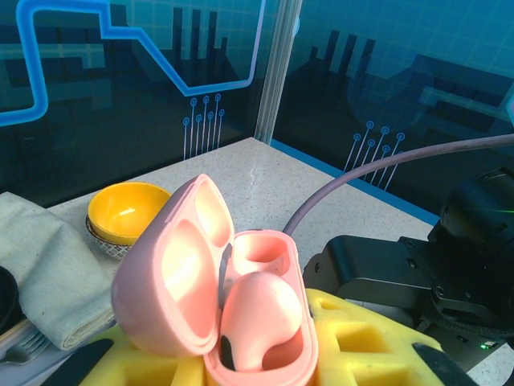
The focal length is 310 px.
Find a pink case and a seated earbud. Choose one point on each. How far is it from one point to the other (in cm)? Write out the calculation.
Pink case: pixel (177, 268), depth ≈ 6.1 cm
Seated earbud: pixel (261, 318), depth ≈ 5.3 cm
Difference across the image ≈ 1.7 cm
Depth difference = 6.1 - 5.3 = 0.8 cm
Distance = √(difference across the image² + depth difference²) = √(1.7² + 0.8²) = 1.9 cm
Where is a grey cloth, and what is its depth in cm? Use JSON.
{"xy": [63, 283], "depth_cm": 33.9}
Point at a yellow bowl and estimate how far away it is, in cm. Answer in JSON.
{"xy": [124, 208], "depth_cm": 44.7}
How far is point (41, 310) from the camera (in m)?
0.306
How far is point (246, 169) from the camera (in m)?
0.709
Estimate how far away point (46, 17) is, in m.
0.389
